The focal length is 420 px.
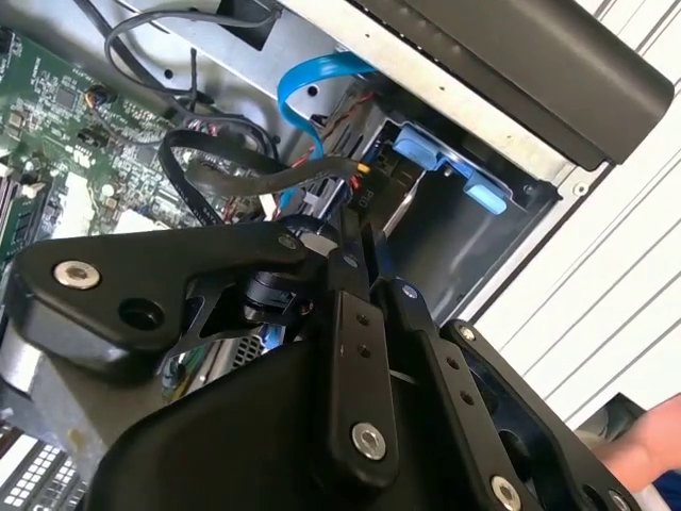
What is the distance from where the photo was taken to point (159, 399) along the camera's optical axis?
7.0cm

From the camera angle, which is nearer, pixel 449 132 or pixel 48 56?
pixel 449 132

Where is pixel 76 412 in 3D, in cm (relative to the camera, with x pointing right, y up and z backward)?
(-4.1, -2.4, -6.4)

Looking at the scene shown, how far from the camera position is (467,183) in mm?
159

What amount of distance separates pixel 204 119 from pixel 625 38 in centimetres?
28.1

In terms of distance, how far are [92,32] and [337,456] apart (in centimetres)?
31.5

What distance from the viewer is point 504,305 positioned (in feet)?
1.193

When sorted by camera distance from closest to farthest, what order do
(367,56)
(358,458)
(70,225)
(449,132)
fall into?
(358,458), (367,56), (449,132), (70,225)

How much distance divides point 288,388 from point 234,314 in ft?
0.118

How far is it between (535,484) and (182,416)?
0.237ft

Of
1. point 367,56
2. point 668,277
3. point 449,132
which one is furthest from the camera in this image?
point 668,277

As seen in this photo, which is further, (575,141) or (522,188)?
(522,188)

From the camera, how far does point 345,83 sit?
0.197 m

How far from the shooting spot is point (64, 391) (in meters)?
0.065

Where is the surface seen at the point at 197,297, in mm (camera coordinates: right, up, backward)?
(-31, -10, -92)

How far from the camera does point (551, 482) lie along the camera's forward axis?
82 millimetres

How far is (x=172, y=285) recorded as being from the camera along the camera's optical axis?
0.079 meters

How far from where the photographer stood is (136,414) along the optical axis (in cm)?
6.6

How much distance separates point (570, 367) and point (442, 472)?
0.381 m

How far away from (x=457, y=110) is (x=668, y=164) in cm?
26.9

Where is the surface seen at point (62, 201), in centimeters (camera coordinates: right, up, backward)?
(-20.3, 3.8, -30.7)

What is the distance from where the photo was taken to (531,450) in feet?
0.300

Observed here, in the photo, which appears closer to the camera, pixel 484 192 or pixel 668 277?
pixel 484 192
